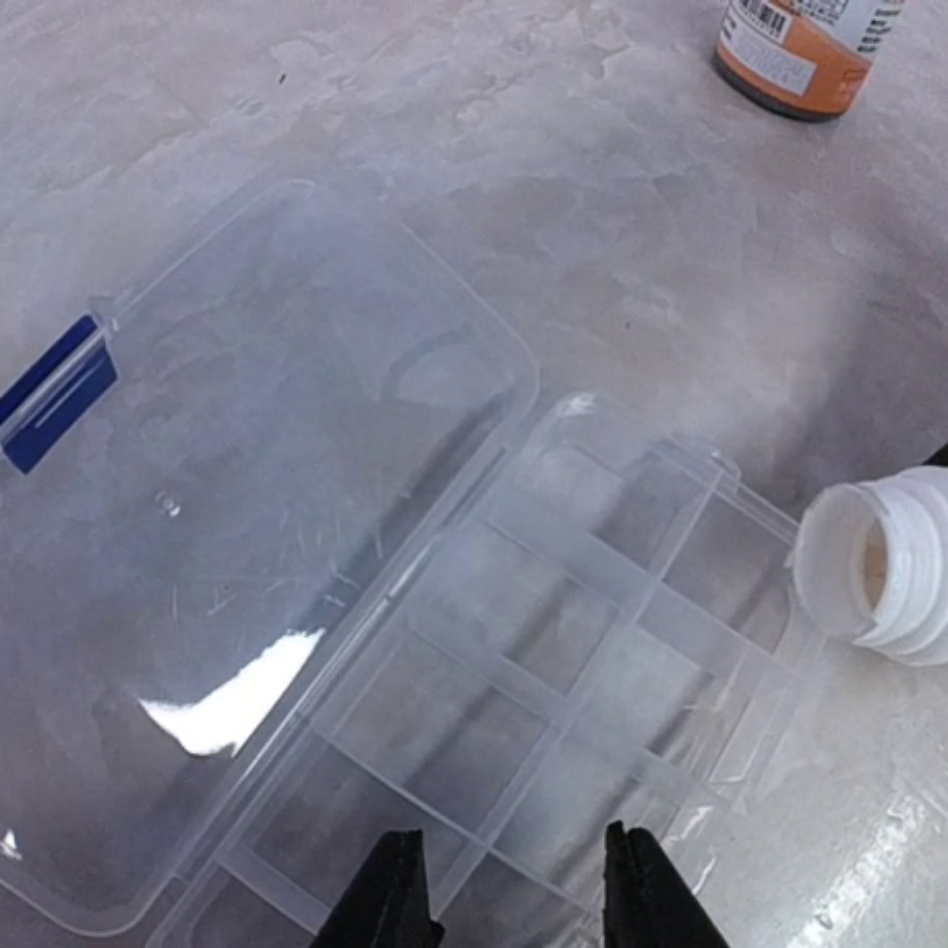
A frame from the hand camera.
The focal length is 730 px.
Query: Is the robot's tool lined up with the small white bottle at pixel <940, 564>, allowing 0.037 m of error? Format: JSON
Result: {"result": false}
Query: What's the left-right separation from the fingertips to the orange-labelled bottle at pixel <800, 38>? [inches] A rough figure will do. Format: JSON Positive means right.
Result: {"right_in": 4}
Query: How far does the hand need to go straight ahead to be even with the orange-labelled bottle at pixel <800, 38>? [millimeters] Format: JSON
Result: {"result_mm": 163}
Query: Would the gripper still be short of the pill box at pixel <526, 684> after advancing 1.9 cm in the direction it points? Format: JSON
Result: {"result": true}
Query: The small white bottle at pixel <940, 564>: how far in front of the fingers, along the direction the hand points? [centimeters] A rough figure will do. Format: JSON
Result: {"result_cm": 2}
